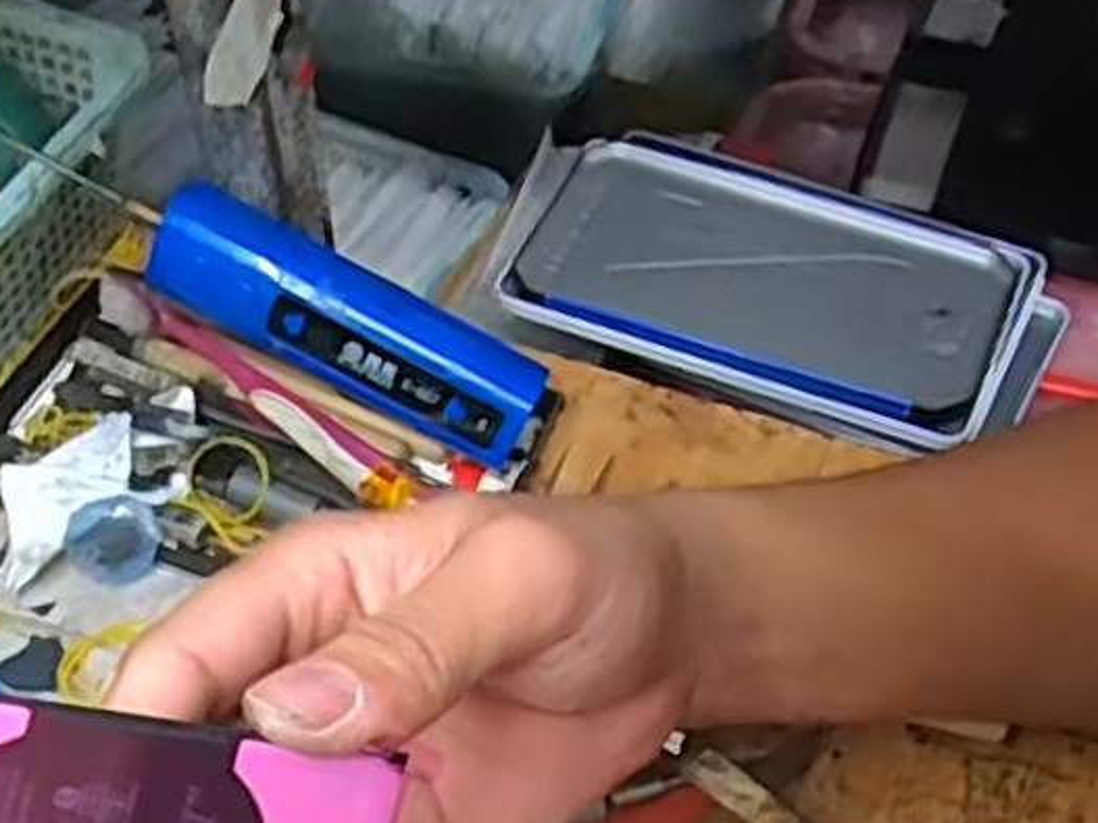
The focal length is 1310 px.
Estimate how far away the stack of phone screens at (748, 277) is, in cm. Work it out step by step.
Edges: (530, 220), (1039, 377)
Actual span ≈ 20.8 cm
Span in pixels = √((1039 − 530)² + (377 − 220)²) = 533 px
Distance from the camera = focal length × actual span / span in pixels = 1310 × 20.8 / 533 = 51.1 cm
